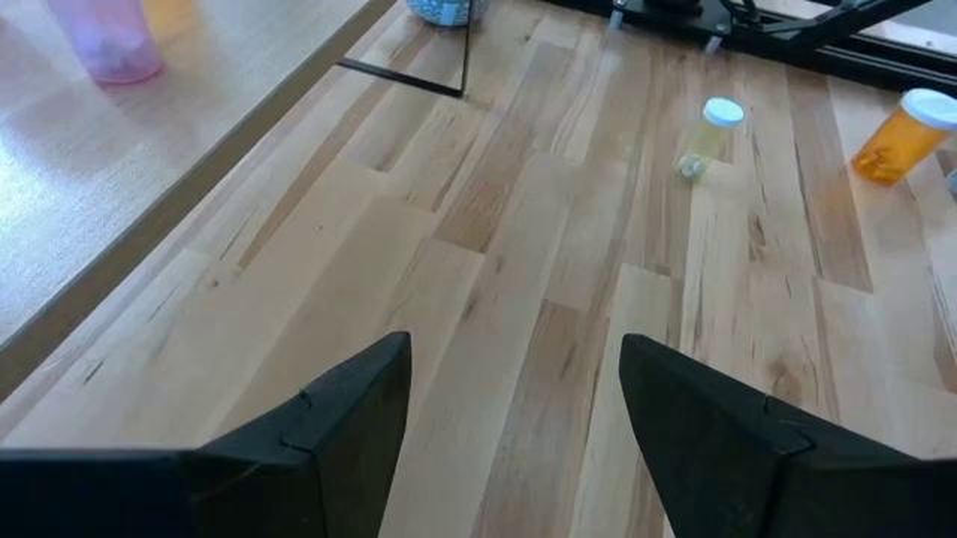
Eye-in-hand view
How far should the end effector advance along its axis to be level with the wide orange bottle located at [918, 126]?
28.8 cm
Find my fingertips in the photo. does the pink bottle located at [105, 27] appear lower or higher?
higher
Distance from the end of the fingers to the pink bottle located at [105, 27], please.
19.3 cm
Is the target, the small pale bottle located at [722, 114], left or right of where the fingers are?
right
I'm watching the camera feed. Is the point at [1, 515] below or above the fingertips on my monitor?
below
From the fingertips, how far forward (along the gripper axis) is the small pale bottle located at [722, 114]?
26.1 cm
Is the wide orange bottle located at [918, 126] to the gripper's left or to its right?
right
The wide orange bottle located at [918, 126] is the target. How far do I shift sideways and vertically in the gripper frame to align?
32.3 cm right and 3.6 cm up
